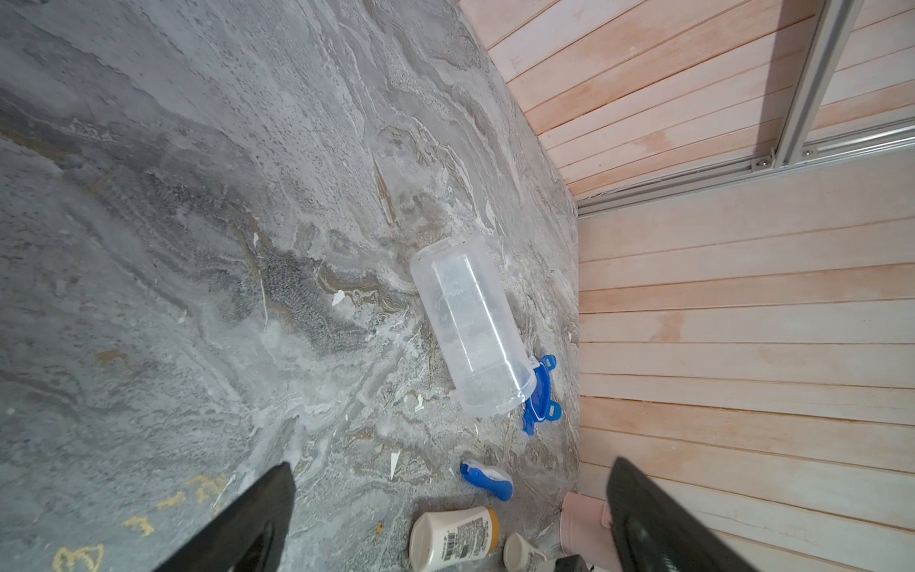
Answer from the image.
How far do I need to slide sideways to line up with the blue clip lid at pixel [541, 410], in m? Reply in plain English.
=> In the left-right direction, the blue clip lid at pixel [541, 410] is displaced from the claw by 0.142 m right.
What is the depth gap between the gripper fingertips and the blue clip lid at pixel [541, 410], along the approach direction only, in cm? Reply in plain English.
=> For the fingertips to be even with the blue clip lid at pixel [541, 410], the arm must advance 29.8 cm.
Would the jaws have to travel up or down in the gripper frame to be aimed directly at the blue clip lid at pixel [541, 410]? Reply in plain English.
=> For pointing at the blue clip lid at pixel [541, 410], the required vertical shift in the tool frame is down.
